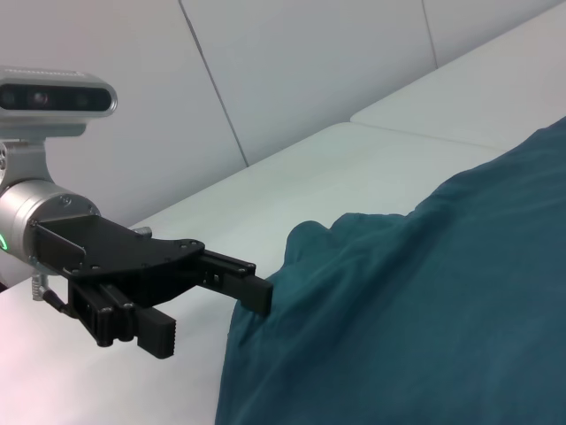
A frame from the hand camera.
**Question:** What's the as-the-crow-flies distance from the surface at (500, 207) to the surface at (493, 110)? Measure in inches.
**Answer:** around 10.0 inches

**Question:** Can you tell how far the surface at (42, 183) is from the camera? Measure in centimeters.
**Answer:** around 38.5 centimeters

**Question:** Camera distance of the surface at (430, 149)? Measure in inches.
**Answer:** around 25.6 inches

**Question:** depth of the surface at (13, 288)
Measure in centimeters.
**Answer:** around 74.0 centimeters

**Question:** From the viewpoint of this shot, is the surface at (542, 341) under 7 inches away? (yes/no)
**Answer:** no

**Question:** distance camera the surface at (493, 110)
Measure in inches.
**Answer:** around 27.1 inches

